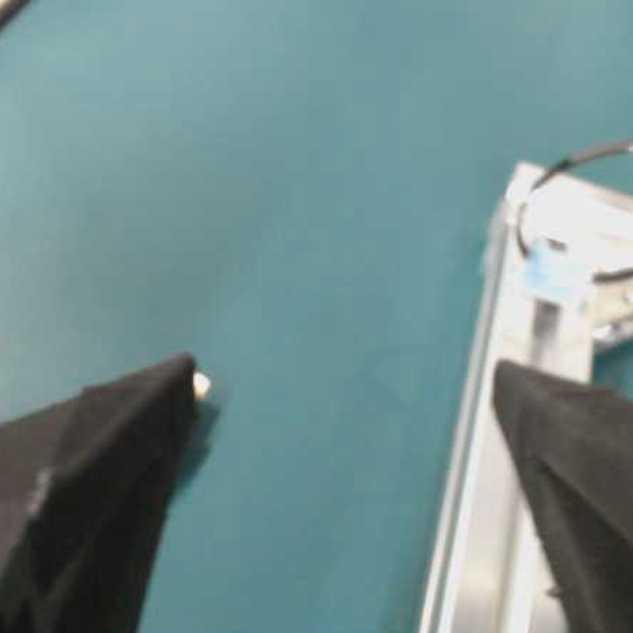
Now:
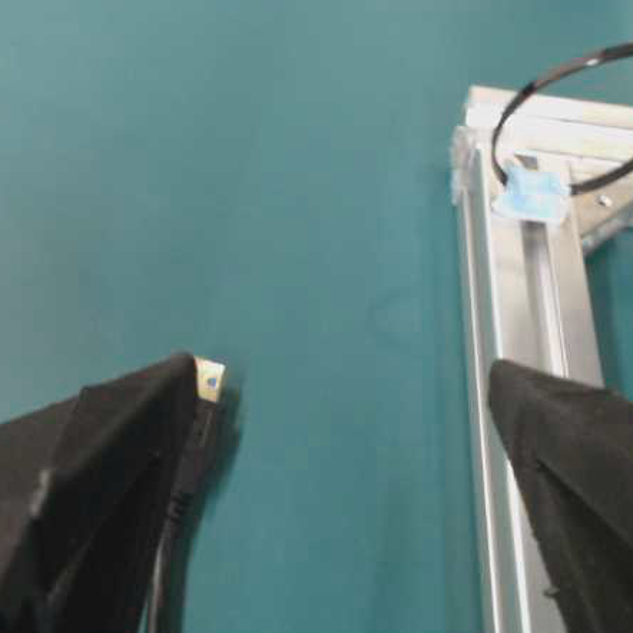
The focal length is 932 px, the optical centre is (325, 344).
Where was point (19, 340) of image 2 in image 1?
[23, 317]
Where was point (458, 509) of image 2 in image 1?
[412, 570]
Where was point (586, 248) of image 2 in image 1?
[603, 342]
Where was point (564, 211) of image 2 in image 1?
[582, 295]
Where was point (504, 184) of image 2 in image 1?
[524, 258]
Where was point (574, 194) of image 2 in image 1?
[597, 283]
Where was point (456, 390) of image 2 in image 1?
[438, 453]
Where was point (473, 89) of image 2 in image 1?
[517, 166]
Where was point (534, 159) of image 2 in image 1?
[565, 245]
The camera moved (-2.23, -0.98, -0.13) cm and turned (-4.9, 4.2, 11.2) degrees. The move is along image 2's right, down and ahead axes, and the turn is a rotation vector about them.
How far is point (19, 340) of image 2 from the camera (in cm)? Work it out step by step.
Same point in image 1: (23, 317)
Lens distortion: small
Without the rotation = (23, 317) rotated by (4.9, -4.2, -11.2) degrees = (-63, 303)
Disparity in x = -63 - 19 = -82 px
Pixels from centre = -63 - 325 = -388 px
Depth = (focal length * move right - pixels from centre * move ahead) / disparity = (932 * (-2.23) - (-388) * (-0.13)) / (-82) = (-2078.36 - 50.44) / (-82) = -2128.8 / (-82) = 26.0 cm
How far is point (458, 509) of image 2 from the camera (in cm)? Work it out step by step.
Same point in image 1: (412, 570)
Lens distortion: small
Without the rotation = (412, 570) rotated by (4.9, -4.2, -11.2) degrees = (377, 473)
Disparity in x = 377 - 458 = -81 px
Pixels from centre = 377 - 325 = 52 px
Depth = (focal length * move right - pixels from centre * move ahead) / disparity = (932 * (-2.23) - 52 * (-0.13)) / (-81) = (-2078.36 - (-6.76)) / (-81) = -2071.6 / (-81) = 25.6 cm
